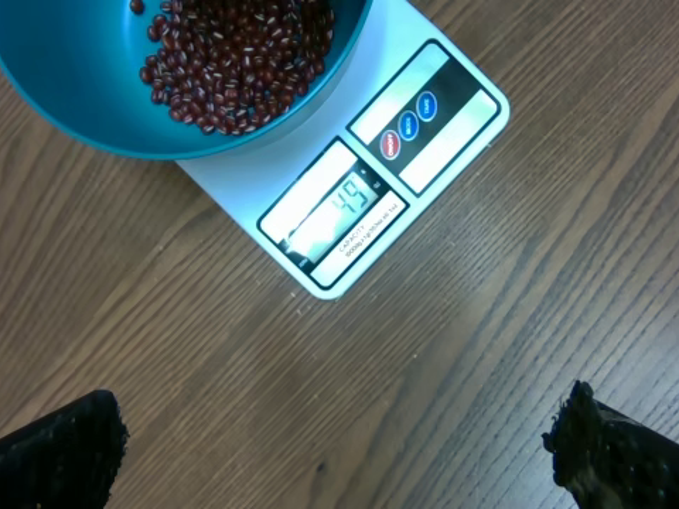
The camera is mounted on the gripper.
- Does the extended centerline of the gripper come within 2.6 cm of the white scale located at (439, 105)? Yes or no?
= No.
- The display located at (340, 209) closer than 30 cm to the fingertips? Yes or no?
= Yes.
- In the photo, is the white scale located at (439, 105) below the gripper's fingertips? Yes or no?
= No.
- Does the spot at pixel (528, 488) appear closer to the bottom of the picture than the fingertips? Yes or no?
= Yes.
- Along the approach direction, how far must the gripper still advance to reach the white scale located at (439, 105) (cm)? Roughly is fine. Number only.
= 19
